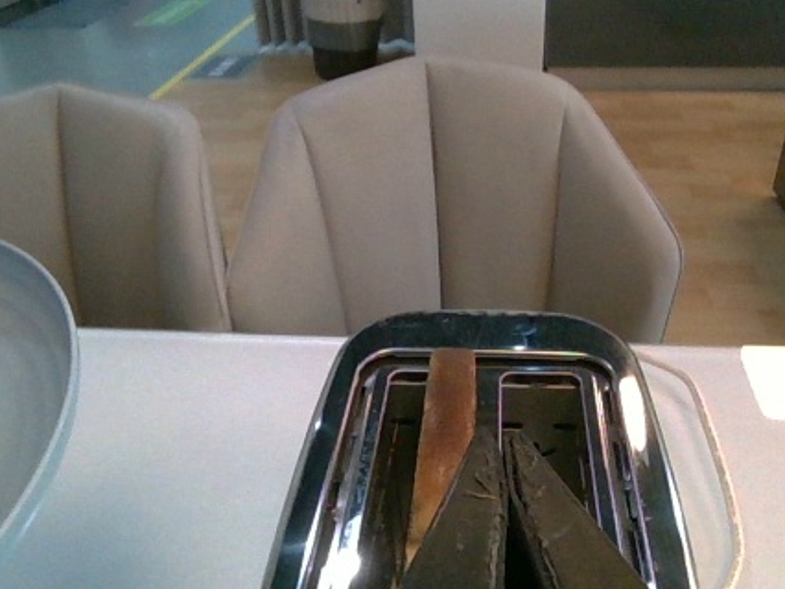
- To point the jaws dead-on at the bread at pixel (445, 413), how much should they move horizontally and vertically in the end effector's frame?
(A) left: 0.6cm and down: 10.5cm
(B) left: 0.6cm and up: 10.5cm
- A
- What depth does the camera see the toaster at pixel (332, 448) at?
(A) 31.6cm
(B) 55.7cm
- A
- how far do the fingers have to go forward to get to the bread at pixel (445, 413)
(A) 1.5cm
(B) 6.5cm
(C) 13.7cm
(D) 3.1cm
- C
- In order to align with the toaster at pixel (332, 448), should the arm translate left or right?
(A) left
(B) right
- A
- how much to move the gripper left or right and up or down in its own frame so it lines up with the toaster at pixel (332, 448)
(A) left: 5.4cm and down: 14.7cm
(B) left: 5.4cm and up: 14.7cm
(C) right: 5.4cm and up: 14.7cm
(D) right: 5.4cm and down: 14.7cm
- A
